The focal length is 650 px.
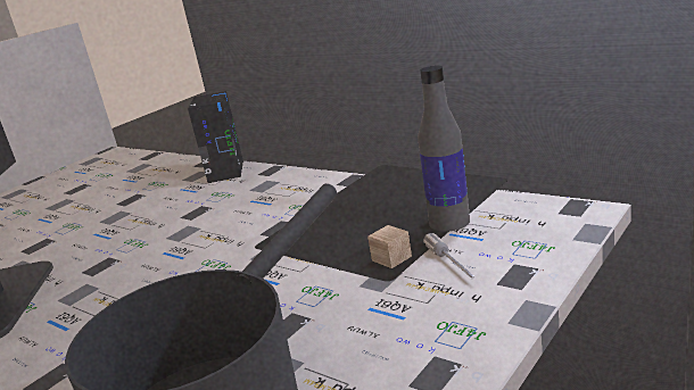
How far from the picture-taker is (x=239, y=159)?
1.324 metres

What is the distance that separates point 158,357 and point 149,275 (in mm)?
276

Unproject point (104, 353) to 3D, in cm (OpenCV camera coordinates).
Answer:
(-24.5, 16.0, 64.6)

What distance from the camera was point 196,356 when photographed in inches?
28.52

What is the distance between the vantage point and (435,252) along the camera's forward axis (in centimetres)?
86.5

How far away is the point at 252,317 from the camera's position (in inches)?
27.28

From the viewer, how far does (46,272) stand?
101.0 cm

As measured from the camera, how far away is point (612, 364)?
4.832 feet

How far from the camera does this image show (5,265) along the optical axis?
1.085m

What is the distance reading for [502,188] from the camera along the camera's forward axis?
1456mm

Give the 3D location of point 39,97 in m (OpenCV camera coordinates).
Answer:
(-0.733, -0.233, 1.519)

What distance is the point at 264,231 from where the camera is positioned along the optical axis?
103.7 centimetres

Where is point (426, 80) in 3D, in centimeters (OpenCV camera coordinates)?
(10.5, -15.3, 86.4)
